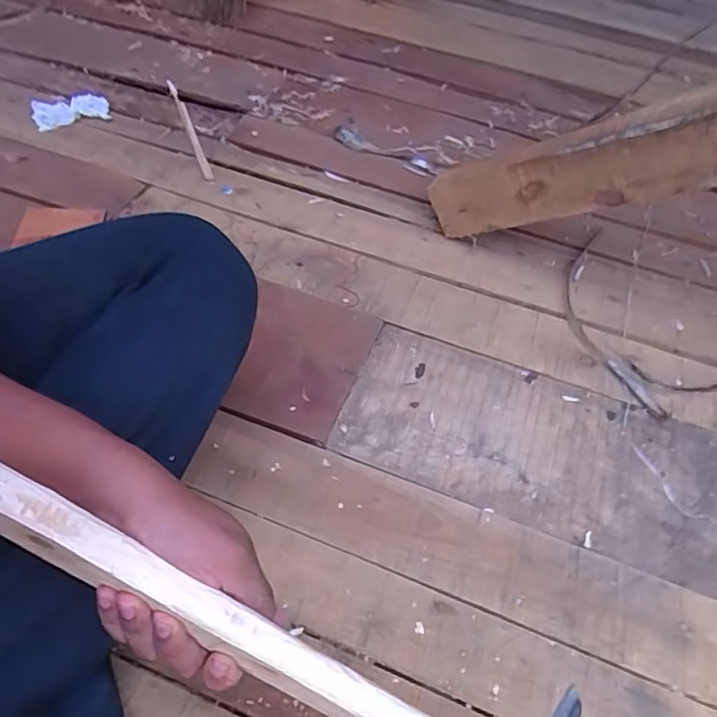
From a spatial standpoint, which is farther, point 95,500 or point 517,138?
point 517,138

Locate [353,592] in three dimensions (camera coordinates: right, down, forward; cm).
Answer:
(-0.4, 20.5, 48.3)

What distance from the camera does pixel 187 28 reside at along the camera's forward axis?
1.188 meters

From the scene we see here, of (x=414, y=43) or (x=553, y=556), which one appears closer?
(x=553, y=556)

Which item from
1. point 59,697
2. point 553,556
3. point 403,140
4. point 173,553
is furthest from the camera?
point 403,140

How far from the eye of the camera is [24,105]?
0.951 meters

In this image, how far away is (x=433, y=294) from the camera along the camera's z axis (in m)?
0.740

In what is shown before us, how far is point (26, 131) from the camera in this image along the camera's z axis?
907 mm

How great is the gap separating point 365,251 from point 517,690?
0.555 m

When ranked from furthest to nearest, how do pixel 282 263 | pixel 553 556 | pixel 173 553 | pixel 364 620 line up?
pixel 282 263 > pixel 553 556 > pixel 364 620 > pixel 173 553

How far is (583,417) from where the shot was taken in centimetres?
63.5

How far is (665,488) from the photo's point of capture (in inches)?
22.70

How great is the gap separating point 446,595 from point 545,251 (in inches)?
20.97

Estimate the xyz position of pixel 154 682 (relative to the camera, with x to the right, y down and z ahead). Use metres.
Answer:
(-0.160, 0.254, 0.429)

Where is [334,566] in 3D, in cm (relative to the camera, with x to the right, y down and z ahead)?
(-2.2, 18.7, 49.5)

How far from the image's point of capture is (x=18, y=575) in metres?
0.347

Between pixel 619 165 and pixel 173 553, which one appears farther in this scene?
pixel 619 165

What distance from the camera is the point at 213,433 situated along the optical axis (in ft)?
1.869

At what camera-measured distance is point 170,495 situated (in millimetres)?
300

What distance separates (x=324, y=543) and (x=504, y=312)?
1.280 ft

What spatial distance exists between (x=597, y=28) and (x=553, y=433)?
4.035 feet

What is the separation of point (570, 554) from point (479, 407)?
18.0cm

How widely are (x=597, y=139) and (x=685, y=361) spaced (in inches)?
11.62
